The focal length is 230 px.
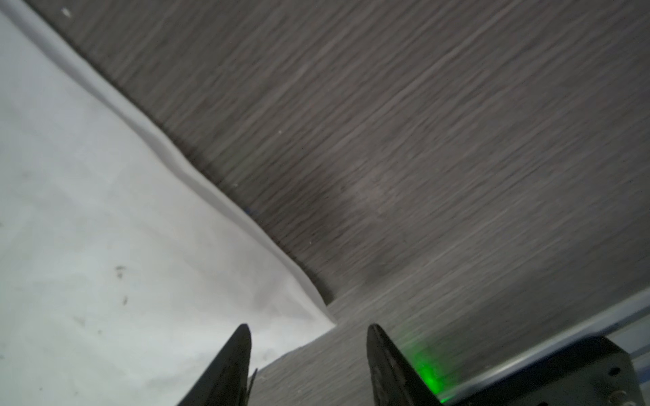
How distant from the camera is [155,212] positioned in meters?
0.09

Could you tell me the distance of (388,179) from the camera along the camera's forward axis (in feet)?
0.30

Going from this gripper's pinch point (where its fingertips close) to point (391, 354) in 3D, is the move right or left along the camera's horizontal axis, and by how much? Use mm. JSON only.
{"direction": "right", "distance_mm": 22}

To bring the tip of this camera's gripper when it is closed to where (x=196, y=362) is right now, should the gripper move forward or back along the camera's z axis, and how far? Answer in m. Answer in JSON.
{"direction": "forward", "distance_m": 0.026}

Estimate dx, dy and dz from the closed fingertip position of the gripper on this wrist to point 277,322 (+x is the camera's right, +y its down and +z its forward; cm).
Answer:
(-2.1, 0.5, 1.9)

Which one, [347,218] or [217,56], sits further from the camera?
[347,218]

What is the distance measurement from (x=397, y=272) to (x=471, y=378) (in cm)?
8.9

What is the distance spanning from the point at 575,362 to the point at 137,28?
24.6cm

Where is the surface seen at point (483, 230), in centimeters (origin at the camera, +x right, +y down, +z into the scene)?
(7.4, 1.1, 10.1)

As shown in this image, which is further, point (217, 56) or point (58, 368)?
point (58, 368)

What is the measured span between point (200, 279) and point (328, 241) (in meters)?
0.06

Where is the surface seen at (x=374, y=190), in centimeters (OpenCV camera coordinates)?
(2.4, -0.5, 9.3)

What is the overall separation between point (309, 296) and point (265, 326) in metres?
0.03

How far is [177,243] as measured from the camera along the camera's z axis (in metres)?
0.10

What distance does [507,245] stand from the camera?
10.3cm

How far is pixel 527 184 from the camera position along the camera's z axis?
93 millimetres

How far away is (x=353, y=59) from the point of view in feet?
0.26

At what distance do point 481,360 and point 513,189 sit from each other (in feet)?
0.32

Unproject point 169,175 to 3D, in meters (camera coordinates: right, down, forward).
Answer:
(-0.057, -0.010, 0.088)

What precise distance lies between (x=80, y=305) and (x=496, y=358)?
0.21 metres

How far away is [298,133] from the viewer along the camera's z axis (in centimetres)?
8.5

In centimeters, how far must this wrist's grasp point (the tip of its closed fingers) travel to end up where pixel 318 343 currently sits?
3.3

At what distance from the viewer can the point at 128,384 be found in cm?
12.3

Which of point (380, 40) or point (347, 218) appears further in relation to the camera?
point (347, 218)

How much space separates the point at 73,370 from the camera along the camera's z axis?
0.12m
